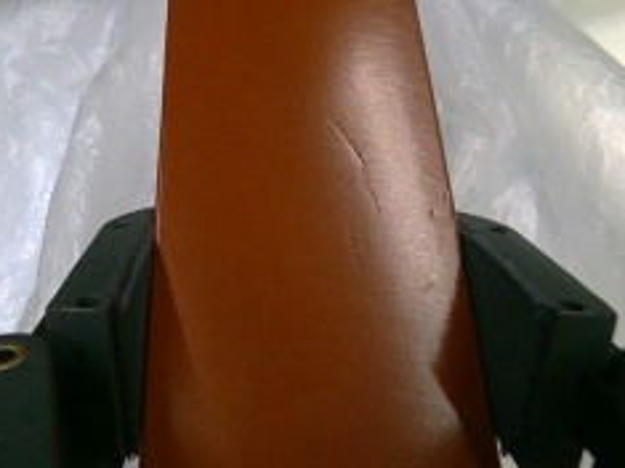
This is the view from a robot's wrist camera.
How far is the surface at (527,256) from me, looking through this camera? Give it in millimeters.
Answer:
approximately 88 mm
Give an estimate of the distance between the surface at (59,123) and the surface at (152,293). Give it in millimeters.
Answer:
approximately 156 mm
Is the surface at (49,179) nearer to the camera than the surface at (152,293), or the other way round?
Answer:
the surface at (152,293)
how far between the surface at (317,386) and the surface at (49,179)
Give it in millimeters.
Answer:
approximately 159 mm
